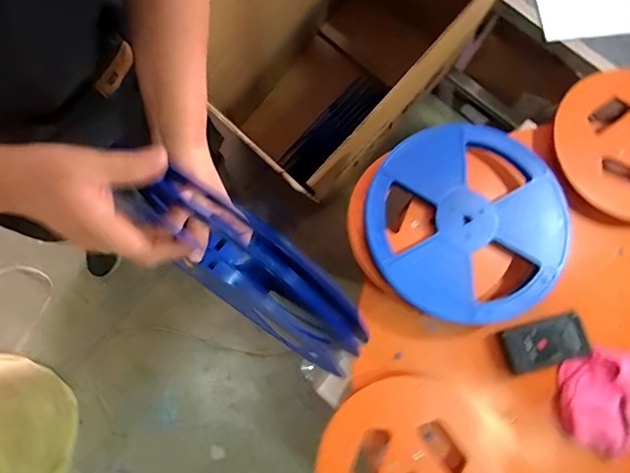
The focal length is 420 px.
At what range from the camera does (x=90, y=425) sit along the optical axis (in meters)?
1.06

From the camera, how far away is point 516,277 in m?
0.71

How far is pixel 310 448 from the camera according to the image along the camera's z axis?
3.423ft

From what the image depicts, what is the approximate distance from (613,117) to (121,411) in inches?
51.12

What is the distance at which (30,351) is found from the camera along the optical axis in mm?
1089

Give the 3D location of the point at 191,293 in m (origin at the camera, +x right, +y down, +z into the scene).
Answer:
(-0.354, 0.161, 1.171)

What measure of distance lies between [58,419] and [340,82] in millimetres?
1136

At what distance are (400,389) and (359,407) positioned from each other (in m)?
0.07

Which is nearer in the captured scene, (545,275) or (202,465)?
(545,275)

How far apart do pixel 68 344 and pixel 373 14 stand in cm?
117.6

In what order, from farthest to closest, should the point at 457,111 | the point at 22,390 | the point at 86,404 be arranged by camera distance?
1. the point at 457,111
2. the point at 86,404
3. the point at 22,390

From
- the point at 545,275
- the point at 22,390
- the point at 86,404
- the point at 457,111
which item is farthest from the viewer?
the point at 457,111

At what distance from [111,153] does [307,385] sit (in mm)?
924

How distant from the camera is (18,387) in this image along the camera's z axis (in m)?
0.90

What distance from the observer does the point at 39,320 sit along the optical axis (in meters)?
1.10

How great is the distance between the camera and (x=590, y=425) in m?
0.66

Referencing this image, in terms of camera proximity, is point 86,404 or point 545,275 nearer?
point 545,275

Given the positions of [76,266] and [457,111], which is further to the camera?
[457,111]

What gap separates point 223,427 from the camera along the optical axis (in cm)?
109.0

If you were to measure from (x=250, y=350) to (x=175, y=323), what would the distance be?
0.22 metres

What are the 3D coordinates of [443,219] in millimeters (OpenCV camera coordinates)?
(209, -28, 694)

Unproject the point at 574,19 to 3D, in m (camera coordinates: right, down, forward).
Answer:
(0.600, -0.504, 1.004)

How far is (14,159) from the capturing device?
0.27 m
